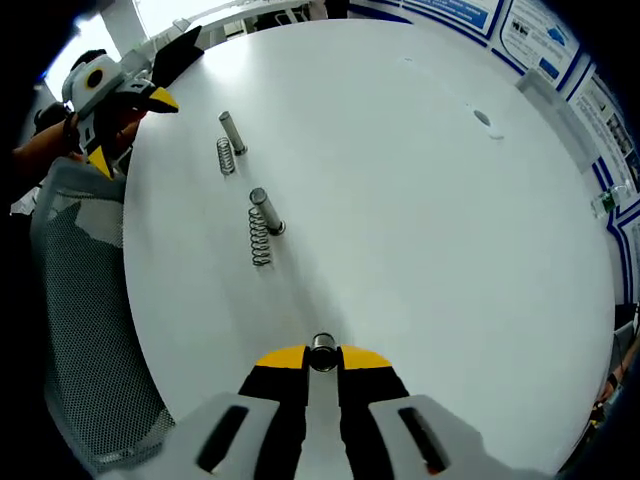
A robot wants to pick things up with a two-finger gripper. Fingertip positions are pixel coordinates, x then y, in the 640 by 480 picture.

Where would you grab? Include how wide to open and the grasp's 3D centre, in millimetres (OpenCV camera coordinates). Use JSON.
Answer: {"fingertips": [[248, 228], [289, 201]], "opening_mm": 38, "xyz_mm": [-42, -25, 155]}

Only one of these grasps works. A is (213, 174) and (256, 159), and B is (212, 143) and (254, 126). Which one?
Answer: B

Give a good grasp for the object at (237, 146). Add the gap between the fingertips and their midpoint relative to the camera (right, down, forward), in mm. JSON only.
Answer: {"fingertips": [[218, 139], [247, 126]], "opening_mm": 34, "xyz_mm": [-96, -121, 184]}

